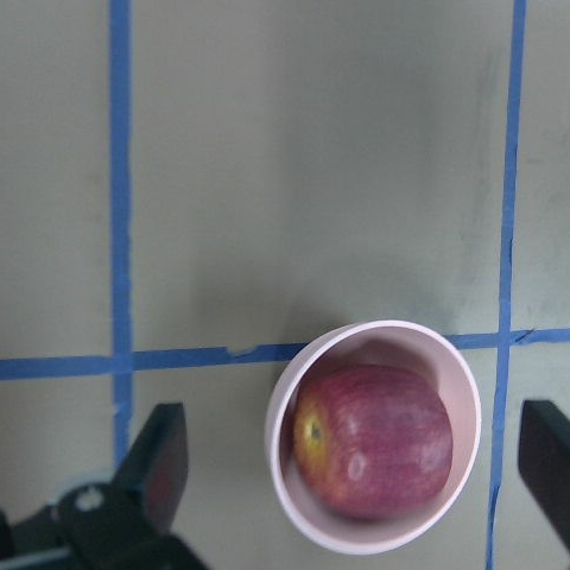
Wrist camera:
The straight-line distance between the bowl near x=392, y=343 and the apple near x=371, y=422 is 5.6 cm.
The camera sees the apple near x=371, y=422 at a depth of 26.3 cm.
